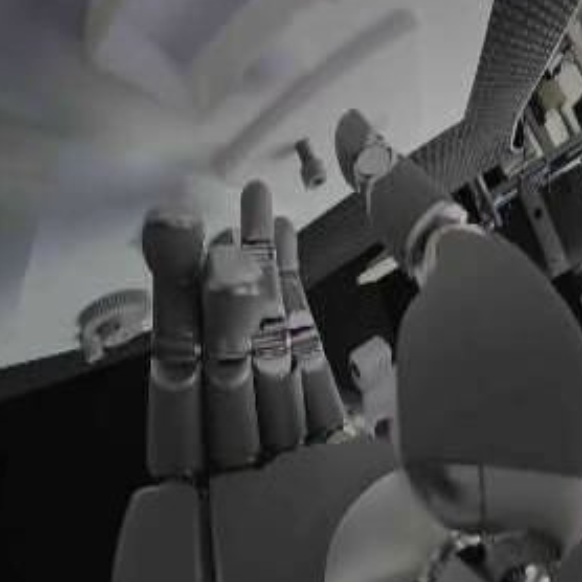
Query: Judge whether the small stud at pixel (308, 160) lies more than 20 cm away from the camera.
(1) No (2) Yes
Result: (1)
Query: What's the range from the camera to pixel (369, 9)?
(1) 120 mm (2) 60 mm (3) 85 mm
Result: (3)
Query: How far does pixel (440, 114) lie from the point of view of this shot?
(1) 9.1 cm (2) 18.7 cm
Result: (2)
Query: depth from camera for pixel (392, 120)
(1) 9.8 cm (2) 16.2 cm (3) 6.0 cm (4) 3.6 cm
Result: (2)
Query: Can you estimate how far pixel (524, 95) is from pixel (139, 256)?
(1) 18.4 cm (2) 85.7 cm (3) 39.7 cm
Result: (3)
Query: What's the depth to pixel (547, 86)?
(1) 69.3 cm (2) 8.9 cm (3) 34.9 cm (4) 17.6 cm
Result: (1)
